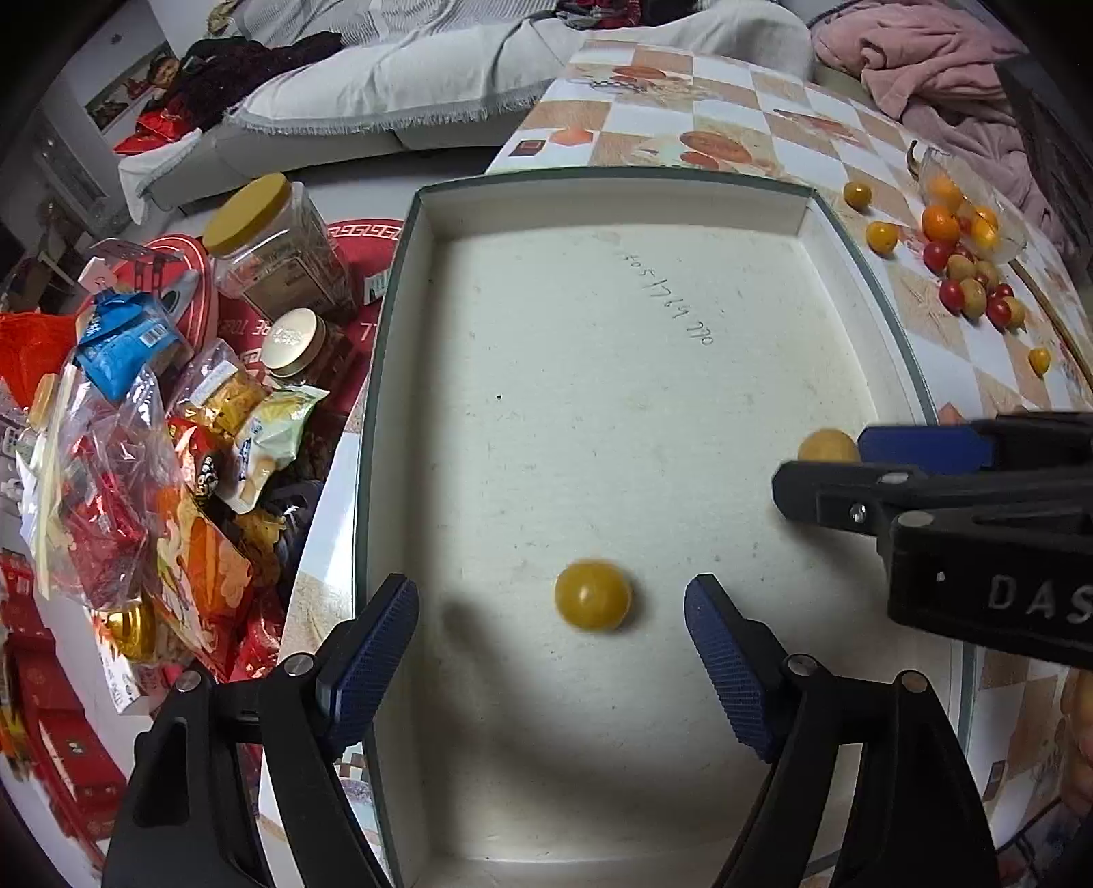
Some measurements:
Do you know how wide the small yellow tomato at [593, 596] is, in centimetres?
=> 2.3 centimetres.
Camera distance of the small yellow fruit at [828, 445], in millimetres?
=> 123 millimetres.
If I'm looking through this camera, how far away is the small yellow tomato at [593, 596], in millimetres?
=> 117 millimetres.
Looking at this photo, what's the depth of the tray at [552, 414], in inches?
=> 6.1 inches.
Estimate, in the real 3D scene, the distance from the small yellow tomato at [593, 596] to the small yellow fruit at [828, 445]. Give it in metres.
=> 0.095 metres.
